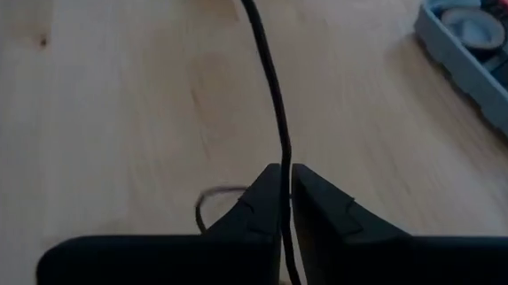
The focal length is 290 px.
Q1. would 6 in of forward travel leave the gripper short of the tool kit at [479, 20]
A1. No.

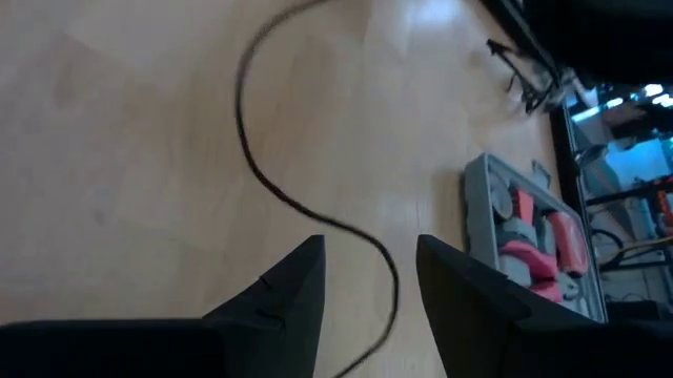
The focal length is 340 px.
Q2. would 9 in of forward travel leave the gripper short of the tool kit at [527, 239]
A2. No.

